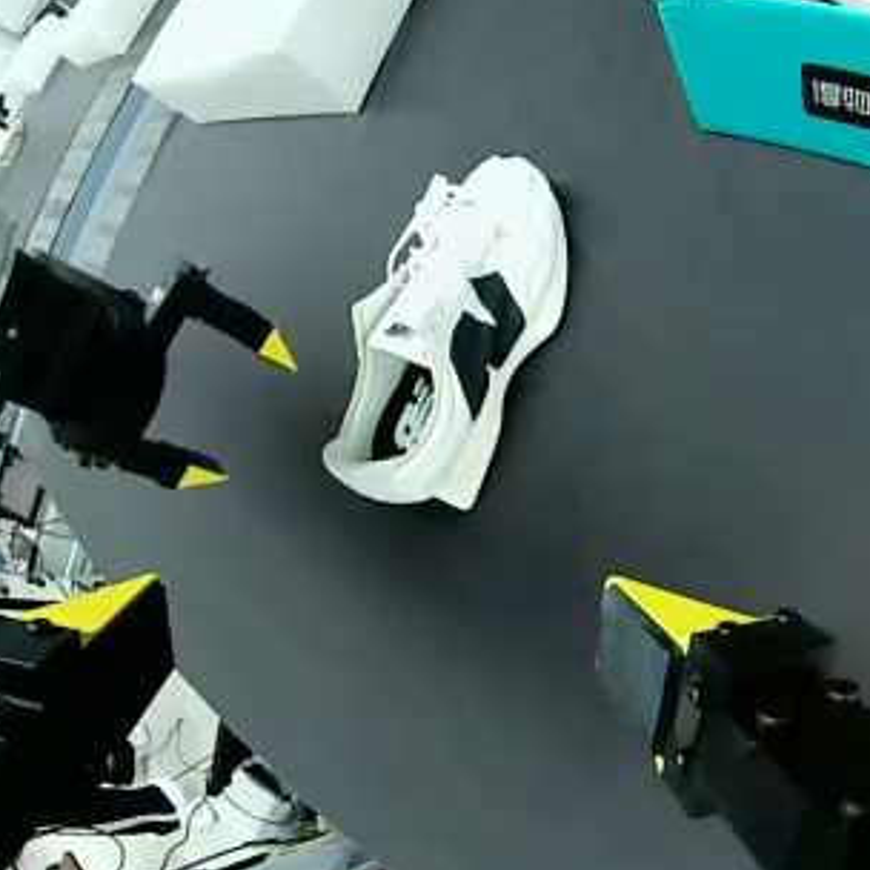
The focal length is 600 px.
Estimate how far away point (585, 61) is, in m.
0.494
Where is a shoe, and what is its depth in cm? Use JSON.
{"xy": [456, 339], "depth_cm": 40.2}
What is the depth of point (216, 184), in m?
0.800
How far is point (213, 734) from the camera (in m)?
1.596
